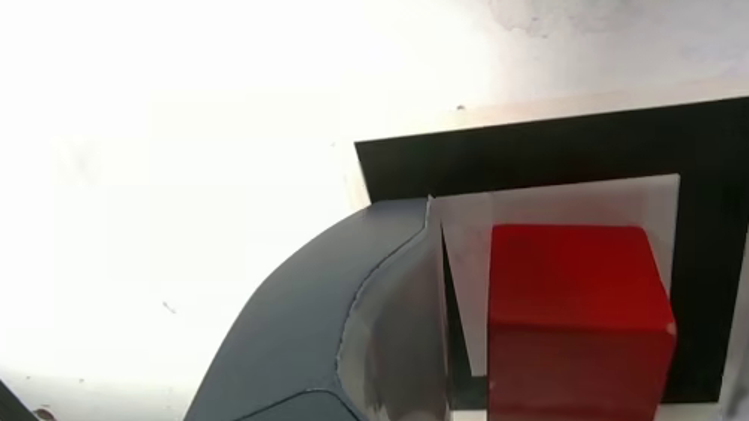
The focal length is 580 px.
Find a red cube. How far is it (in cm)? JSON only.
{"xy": [579, 309], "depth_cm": 12.9}
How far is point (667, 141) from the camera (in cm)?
13.8
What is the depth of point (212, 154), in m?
0.15
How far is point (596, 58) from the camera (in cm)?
12.9
